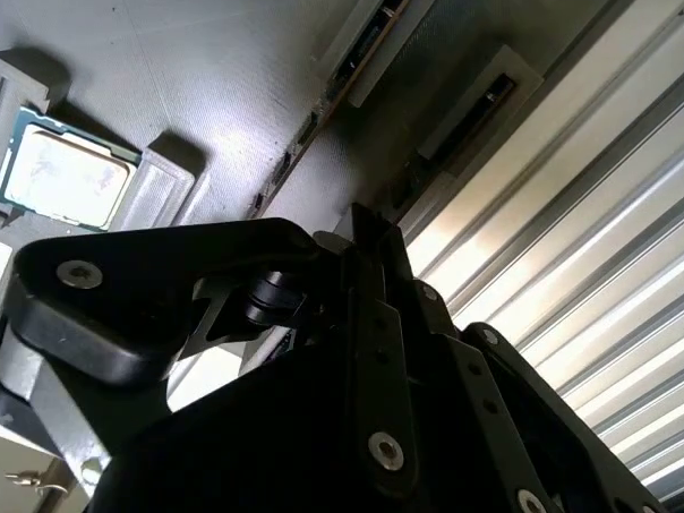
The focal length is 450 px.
Measured from the camera, the surface at (604,296) is 19cm away.
From the viewpoint of this photo, the surface at (167,214) is 15cm away.
Between the surface at (109,433) and the surface at (604,296), the distance is 19cm.
In this image, the depth of the surface at (109,433) is roughly 6cm.
The camera depth at the surface at (350,53) is 13cm.
The surface at (539,317) sits 19cm from the camera.
The distance from the surface at (350,53) to the surface at (539,317) is 13cm.
